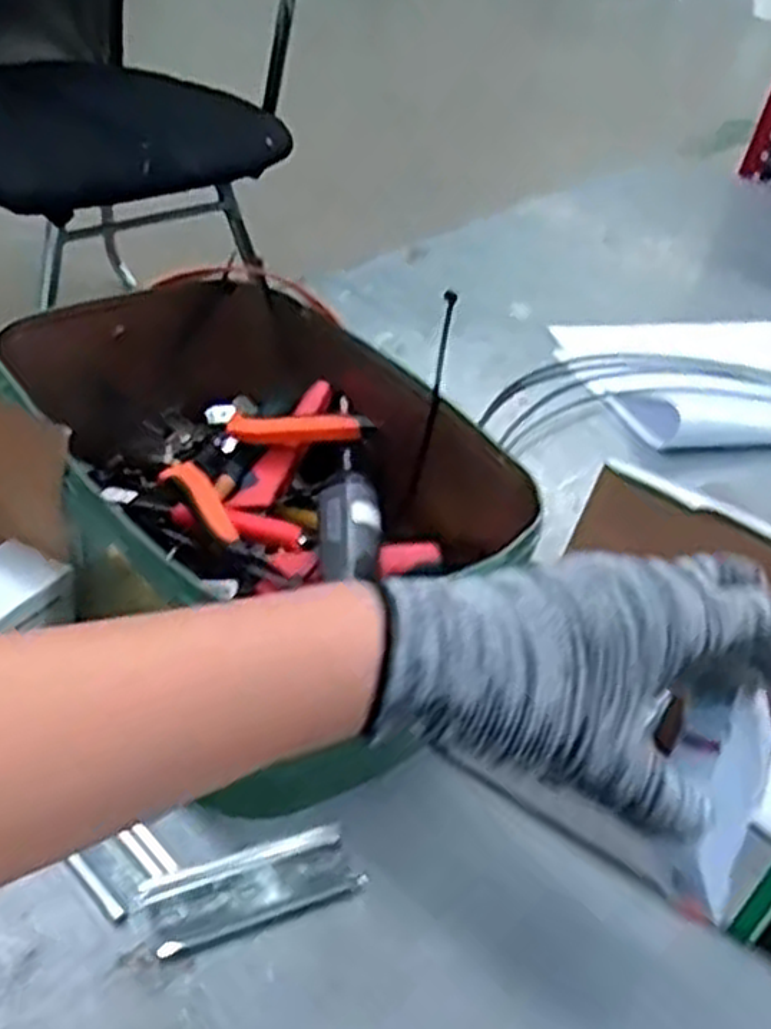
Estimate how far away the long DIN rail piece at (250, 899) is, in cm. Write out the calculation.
Edges: (146, 925), (349, 857)
Physical span ≈ 10.1 cm
Span in pixels = √((349 - 146)² + (925 - 857)²) = 214 px
Focal length ≈ 1020 px
Depth = focal length × physical span / span in pixels = 1020 × 10.1 / 214 = 48.1 cm
